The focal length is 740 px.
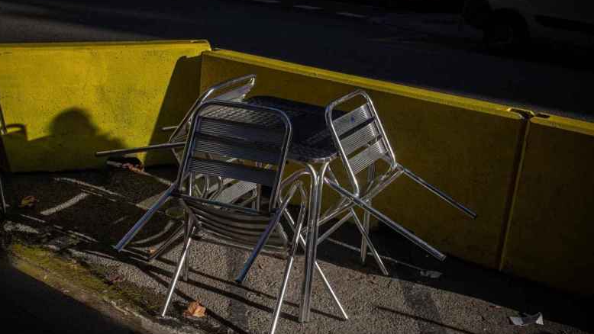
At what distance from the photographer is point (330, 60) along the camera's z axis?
1074cm

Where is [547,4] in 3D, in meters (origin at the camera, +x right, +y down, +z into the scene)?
(3.73, -2.42, 11.24)

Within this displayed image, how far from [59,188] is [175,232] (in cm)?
170

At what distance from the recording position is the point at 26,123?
572 cm

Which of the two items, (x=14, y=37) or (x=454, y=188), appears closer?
(x=454, y=188)

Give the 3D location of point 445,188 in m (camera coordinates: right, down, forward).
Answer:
(0.95, 0.14, 4.79)

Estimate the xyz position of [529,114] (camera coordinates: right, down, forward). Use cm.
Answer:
(137, -31, 446)

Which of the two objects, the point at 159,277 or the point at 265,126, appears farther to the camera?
the point at 159,277

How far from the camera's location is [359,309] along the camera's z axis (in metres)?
4.16

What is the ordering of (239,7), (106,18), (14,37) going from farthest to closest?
(239,7) > (106,18) > (14,37)

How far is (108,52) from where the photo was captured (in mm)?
5778

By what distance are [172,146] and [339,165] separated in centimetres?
139

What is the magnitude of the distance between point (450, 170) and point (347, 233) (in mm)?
876

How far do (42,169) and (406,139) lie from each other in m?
2.92

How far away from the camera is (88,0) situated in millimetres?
16437

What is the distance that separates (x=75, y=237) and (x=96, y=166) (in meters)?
1.26

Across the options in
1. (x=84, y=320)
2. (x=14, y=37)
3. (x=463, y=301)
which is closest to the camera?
(x=84, y=320)

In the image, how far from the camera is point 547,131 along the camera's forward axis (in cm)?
435

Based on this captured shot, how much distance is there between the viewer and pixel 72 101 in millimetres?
5796

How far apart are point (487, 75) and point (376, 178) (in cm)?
639

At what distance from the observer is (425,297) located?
4347mm

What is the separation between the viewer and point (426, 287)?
14.7 ft

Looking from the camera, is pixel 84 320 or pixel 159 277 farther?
pixel 159 277
